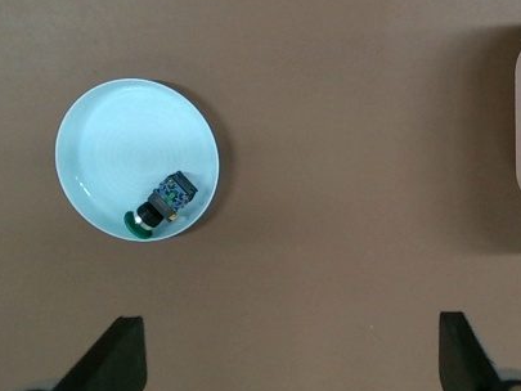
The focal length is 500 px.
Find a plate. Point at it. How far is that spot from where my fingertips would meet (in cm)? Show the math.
Where the fingertips would meet: at (295, 323), depth ≈ 16.4 cm
Plate: at (130, 133), depth ≈ 56.6 cm
Forward = object depth - fingertip depth = 56.6 - 16.4 = 40.2 cm
Right of the fingertips ≈ -21.3 cm
Down from the fingertips ≈ -6.5 cm
Total distance = sqrt(forward^2 + right^2 + down^2) = sqrt(40.2^2 + (-21.3)^2 + (-6.5)^2) = 46.0 cm
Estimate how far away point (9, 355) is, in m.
0.626
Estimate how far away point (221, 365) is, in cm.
61.4
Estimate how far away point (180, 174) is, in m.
0.564
